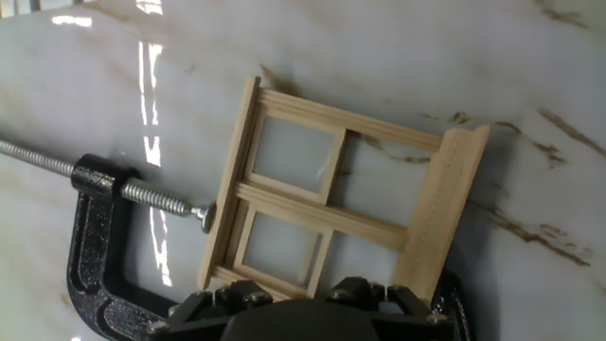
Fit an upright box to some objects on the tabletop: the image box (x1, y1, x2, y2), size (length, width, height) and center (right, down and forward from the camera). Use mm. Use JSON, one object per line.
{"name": "wooden window frame", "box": [198, 77, 490, 300], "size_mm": [150, 139, 24], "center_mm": [17, 26, 271]}

